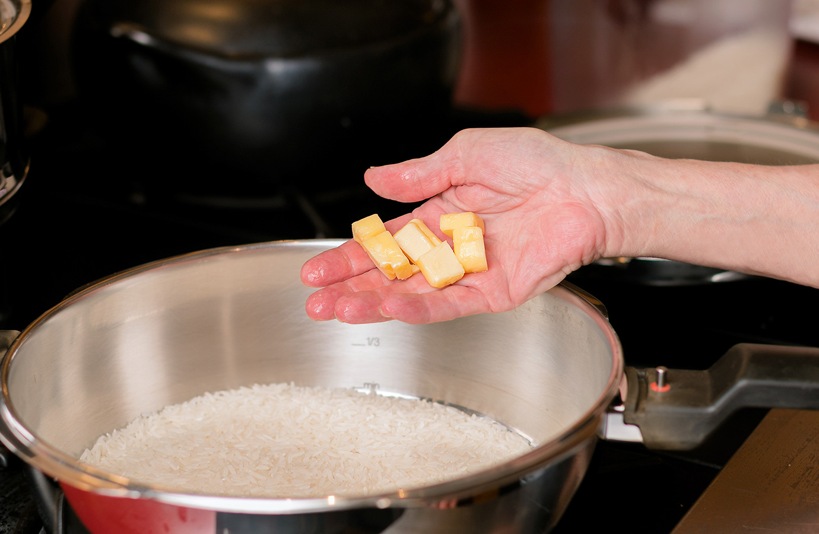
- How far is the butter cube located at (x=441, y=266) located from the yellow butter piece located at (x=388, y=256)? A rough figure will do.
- 3cm.
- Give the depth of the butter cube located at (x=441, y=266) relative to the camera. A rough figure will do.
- 59cm.
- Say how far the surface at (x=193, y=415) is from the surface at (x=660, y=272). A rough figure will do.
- 28cm.
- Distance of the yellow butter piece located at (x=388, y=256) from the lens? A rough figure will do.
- 60cm.
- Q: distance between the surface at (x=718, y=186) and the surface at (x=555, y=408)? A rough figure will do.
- 14cm.
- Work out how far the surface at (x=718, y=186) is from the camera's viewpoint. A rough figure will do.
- 60cm.
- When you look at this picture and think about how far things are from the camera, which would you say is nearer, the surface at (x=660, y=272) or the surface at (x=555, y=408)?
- The surface at (x=555, y=408).
